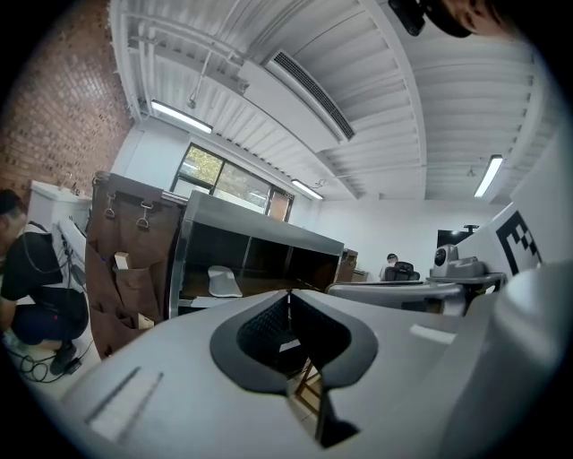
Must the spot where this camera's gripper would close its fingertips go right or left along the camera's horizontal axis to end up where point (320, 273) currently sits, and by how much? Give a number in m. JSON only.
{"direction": "right", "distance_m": 0.199}

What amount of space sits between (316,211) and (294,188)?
1176 mm

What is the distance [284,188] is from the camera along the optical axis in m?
4.364

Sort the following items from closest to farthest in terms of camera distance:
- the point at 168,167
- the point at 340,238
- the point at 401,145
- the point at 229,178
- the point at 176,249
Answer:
the point at 176,249
the point at 401,145
the point at 168,167
the point at 229,178
the point at 340,238

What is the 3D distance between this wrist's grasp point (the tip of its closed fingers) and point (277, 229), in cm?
35.3

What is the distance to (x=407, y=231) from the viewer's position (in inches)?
103.83

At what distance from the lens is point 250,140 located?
2.688 meters

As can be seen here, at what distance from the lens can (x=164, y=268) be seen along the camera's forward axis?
272mm

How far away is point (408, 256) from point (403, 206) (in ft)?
4.257

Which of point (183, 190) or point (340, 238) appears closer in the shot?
point (183, 190)

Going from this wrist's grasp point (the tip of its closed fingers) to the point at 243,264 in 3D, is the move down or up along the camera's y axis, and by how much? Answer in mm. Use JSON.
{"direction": "down", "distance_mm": 194}

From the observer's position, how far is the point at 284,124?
1.678 m

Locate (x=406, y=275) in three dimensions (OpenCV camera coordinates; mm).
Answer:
(1724, 720, 1517)

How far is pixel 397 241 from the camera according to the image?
2.765m

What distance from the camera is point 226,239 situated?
0.761m

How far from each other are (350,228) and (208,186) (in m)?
4.022

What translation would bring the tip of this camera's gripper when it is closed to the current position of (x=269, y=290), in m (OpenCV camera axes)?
(-0.093, 0.241, 0.465)

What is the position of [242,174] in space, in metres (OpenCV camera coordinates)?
(-1.275, -1.448, 3.546)

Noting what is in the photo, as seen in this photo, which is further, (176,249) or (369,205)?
(369,205)

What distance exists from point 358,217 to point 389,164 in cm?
178.3

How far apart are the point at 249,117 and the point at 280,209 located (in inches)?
111.19

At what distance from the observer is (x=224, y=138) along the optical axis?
2.733 m

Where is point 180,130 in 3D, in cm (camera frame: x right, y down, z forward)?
(-243.2, -217.0, 219.4)

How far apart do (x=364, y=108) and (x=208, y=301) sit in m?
2.442

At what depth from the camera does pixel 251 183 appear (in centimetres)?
375.4

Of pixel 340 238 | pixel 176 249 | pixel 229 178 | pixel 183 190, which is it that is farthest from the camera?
pixel 340 238

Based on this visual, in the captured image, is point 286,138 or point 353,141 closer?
point 353,141
